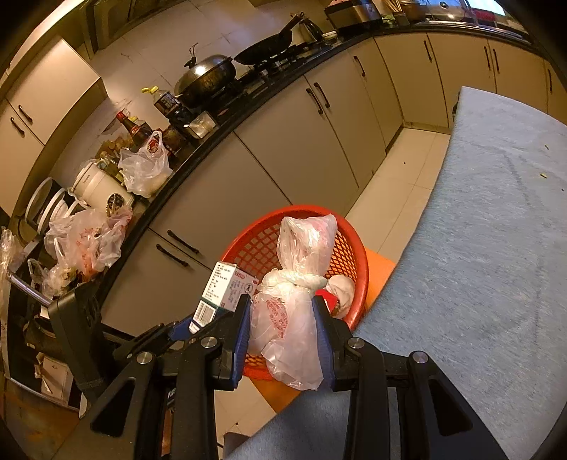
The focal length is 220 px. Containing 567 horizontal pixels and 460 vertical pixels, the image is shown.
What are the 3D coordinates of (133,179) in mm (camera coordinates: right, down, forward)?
(-441, -195, 528)

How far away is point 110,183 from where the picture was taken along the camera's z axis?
0.626 metres

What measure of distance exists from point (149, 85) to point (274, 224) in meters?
1.080

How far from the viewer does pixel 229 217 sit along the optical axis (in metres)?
0.720

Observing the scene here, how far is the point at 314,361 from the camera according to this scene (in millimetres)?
103

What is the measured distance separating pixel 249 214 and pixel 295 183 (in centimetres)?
23.0

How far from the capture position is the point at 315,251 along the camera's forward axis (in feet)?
0.420

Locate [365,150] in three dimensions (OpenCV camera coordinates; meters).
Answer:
(0.469, -0.515, 1.054)

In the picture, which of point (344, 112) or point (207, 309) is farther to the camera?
point (344, 112)

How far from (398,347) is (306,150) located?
81.4cm

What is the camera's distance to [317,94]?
72.7 centimetres

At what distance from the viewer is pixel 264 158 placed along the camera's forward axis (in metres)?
0.715

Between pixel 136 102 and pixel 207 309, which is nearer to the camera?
pixel 207 309

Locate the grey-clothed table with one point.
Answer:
[496,248]

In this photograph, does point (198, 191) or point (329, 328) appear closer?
point (329, 328)

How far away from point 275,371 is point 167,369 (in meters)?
0.055

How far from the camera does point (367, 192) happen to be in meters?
1.157

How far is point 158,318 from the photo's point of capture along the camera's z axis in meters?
0.674
